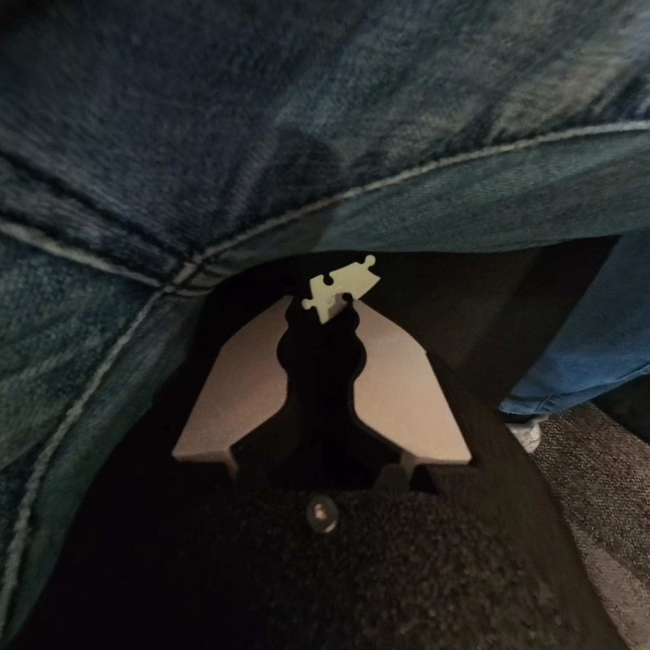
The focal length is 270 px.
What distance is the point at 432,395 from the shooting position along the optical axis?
0.254ft

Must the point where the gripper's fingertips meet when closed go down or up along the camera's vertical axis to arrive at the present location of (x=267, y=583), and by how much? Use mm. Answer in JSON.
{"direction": "down", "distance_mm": 49}

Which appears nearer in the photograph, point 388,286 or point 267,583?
point 267,583

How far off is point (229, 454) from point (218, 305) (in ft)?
0.269

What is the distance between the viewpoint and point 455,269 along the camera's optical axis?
0.156 meters

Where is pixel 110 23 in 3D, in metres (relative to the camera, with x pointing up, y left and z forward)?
(0.037, 0.027, 0.034)

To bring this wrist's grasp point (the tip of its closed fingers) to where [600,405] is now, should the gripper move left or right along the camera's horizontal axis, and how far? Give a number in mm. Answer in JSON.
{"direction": "right", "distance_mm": 525}

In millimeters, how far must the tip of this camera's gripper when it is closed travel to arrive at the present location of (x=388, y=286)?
38

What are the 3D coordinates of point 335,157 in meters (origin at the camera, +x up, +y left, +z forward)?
(0.037, -0.002, 0.060)

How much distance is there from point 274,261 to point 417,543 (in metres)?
0.122

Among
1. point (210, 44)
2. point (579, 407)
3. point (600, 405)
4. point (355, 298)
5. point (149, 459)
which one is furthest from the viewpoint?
point (579, 407)

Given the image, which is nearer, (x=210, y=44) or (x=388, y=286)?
(x=210, y=44)

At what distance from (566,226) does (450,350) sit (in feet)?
0.247

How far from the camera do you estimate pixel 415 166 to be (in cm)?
6.9

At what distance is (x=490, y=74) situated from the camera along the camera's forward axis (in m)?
0.060

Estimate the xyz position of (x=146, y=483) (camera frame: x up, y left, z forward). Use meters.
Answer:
(-0.033, 0.037, 0.057)

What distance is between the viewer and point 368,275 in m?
0.146

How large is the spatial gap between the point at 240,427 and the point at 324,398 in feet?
0.241

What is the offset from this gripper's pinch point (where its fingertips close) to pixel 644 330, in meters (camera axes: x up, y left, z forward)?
(-0.015, -0.250, 0.070)

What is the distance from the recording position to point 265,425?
0.068 m

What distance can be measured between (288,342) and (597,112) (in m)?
0.107

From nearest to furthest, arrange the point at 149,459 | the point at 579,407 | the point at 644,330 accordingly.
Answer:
1. the point at 149,459
2. the point at 644,330
3. the point at 579,407

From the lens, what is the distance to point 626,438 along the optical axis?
1.903ft

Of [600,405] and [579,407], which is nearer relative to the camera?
[600,405]

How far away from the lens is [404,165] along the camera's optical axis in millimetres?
67

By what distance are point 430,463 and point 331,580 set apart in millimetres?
31

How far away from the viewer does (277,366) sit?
0.087 meters
